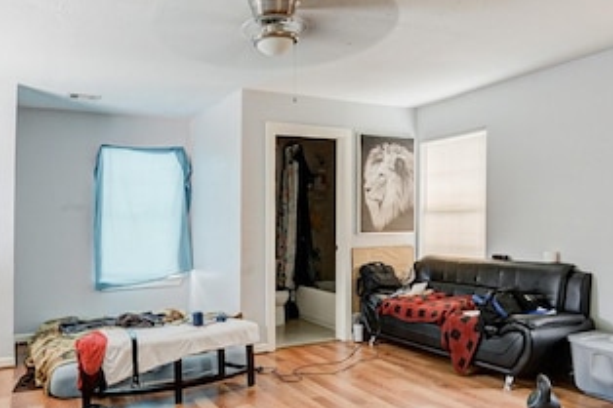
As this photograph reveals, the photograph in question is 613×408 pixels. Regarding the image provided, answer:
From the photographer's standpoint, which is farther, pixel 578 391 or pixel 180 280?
pixel 180 280

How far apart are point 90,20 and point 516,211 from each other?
3883 millimetres

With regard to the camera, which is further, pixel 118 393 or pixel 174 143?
pixel 174 143

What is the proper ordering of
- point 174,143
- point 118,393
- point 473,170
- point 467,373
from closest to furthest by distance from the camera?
point 118,393 → point 467,373 → point 473,170 → point 174,143

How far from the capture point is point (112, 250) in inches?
243

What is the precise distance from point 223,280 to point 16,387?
2182 millimetres

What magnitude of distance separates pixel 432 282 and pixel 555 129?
6.05 feet

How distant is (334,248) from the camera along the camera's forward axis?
644 centimetres

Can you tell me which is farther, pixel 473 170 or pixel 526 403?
pixel 473 170

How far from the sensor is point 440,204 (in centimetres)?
606

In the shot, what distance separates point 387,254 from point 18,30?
406 centimetres

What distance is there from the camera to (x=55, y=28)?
3.67 meters

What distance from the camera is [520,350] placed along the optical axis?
157 inches

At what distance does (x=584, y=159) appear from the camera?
457cm

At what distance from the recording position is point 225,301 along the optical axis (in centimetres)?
547

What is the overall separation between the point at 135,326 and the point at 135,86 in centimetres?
225

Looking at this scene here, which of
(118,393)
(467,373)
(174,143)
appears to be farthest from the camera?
(174,143)

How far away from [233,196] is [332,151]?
2.06m

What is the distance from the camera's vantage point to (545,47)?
432 centimetres

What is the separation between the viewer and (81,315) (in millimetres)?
6027

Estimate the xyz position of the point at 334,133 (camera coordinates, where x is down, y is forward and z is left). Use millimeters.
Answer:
(-704, 5830, -289)

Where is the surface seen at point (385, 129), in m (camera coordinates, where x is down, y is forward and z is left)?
(-0.78, 6.17, -0.87)

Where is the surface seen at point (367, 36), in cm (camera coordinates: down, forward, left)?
(-114, 397, -42)
